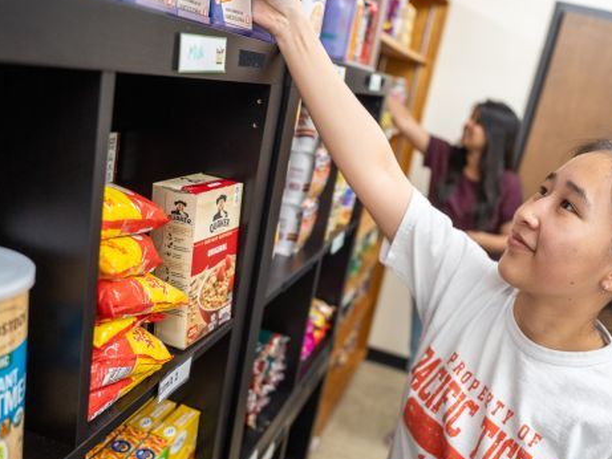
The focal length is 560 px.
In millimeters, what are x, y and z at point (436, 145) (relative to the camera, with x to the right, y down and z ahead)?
(702, -448, 2956)

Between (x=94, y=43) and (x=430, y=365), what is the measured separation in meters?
0.91

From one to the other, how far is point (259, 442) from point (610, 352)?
35.2 inches

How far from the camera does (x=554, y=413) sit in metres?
0.94

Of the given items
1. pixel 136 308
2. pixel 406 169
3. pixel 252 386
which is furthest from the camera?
pixel 406 169

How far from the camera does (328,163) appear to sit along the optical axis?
154 cm

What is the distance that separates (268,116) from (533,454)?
2.51ft

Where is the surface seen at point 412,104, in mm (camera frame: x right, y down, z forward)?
(662, -769, 3430)

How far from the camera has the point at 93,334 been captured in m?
0.69

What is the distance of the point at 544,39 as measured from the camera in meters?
3.27

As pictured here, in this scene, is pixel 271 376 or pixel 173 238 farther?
pixel 271 376

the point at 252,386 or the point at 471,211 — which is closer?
the point at 252,386

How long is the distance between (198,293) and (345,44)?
2.58 ft

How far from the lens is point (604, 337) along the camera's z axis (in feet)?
3.38

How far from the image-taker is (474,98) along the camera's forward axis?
343 cm

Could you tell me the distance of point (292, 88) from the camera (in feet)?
3.43

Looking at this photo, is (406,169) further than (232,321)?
Yes

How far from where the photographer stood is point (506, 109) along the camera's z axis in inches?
107

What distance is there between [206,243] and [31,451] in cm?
40

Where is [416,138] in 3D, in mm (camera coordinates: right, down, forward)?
(600, -487, 2987)

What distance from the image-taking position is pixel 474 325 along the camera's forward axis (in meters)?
1.14

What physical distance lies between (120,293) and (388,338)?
133 inches

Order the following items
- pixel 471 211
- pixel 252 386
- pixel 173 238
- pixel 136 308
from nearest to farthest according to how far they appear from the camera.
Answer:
pixel 136 308
pixel 173 238
pixel 252 386
pixel 471 211
